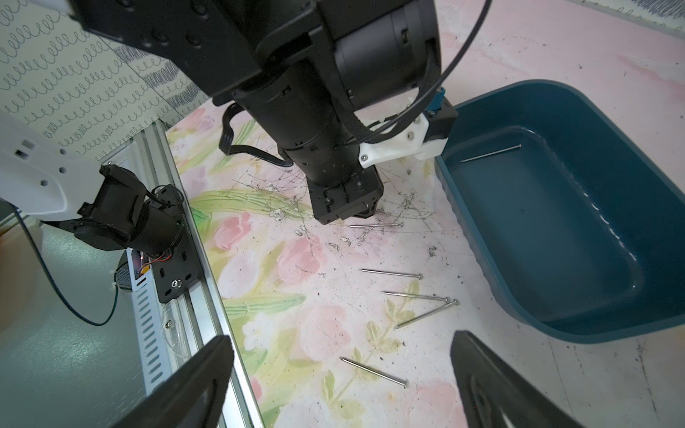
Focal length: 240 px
Of the surface at (610, 260) and the surface at (392, 70), which is a longer way from the camera?
Answer:
the surface at (610, 260)
What is the direct line distance between the surface at (392, 70) and the box @ (556, 241), in mm?
Answer:
about 272 mm
Which is the more faraway one, the surface at (250, 65) or the box @ (556, 241)?
Answer:
the box @ (556, 241)
Please report the distance between the lens and the surface at (341, 384). Measure in mm.
Answer:
about 266 mm
In terms of distance to the camera, which is greater: the surface at (542, 134) or the surface at (185, 24)?
Answer:
the surface at (542, 134)
